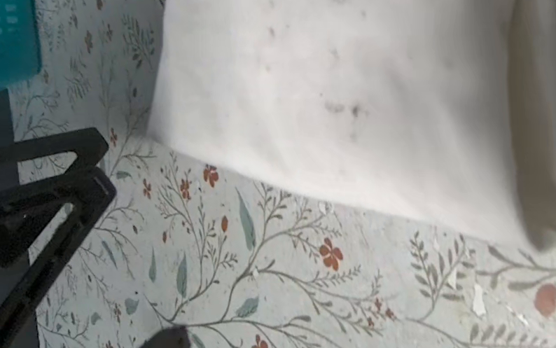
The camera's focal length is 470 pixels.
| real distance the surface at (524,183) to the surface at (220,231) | 202 millimeters |
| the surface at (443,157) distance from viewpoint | 129 millimeters |
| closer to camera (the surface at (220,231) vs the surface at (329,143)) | the surface at (329,143) |
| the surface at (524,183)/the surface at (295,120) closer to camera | the surface at (524,183) |
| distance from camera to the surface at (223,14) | 215 millimeters |
